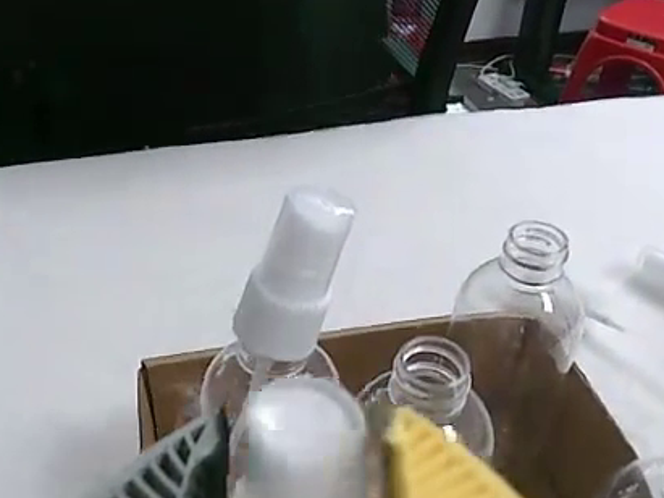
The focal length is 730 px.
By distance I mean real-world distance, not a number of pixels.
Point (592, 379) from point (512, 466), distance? 8.2 centimetres.
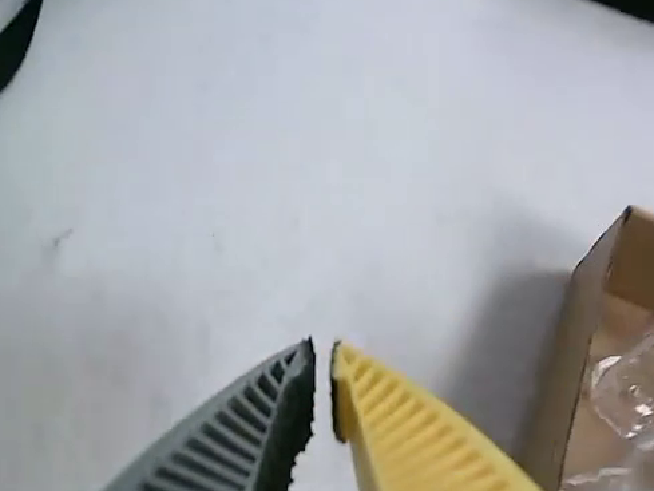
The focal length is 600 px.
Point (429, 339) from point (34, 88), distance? 22.5 centimetres.
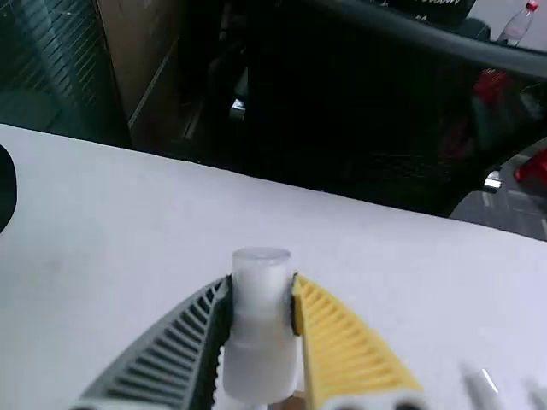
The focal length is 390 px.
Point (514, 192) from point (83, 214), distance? 156.0 centimetres.
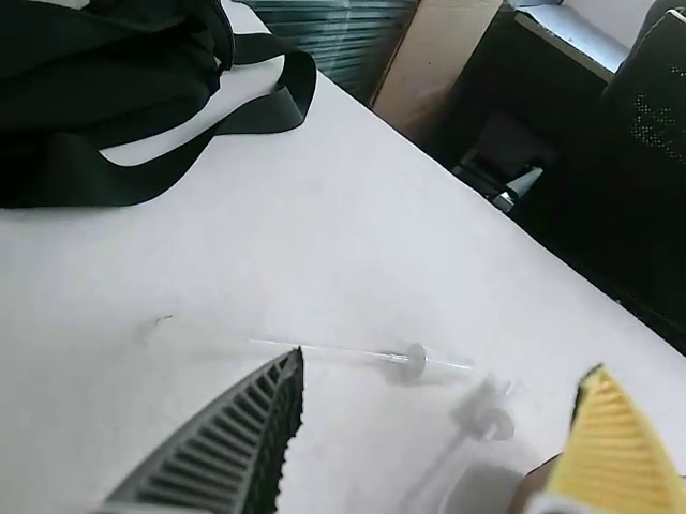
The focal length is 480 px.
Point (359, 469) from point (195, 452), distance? 18.3 centimetres.
